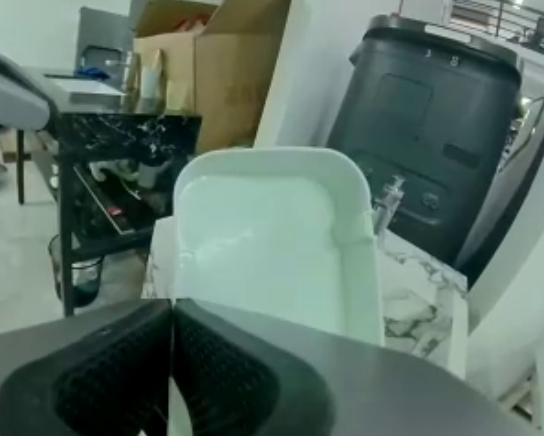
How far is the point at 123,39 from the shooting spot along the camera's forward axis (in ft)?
7.81

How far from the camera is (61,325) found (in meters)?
0.07

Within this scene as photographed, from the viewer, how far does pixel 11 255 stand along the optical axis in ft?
3.19

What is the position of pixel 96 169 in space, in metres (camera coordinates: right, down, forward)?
(-0.881, -0.226, 1.192)

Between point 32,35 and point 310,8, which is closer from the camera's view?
point 310,8

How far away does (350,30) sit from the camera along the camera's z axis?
1070mm

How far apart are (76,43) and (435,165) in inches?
136.28

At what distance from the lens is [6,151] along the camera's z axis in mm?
1523

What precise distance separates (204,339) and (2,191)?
82.07 inches

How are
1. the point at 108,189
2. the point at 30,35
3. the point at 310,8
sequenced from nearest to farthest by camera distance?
the point at 310,8
the point at 108,189
the point at 30,35

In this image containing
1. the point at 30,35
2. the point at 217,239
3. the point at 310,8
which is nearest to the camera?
the point at 217,239

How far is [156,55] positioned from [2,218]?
1.31 m

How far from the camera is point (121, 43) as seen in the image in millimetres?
2390

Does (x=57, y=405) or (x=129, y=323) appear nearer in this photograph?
(x=57, y=405)

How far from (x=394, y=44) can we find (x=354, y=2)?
1.391 ft

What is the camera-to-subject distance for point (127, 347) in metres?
0.08

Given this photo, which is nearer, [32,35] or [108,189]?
[108,189]

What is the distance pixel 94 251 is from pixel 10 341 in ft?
3.11

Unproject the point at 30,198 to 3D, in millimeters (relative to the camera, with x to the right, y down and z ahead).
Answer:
(-1515, -60, 1321)

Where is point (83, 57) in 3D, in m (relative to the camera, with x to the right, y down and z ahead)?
(-1.969, -1.727, 2.171)

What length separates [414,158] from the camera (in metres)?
0.86

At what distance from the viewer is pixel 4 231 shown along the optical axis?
1046 mm

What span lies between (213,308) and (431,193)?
0.93 m
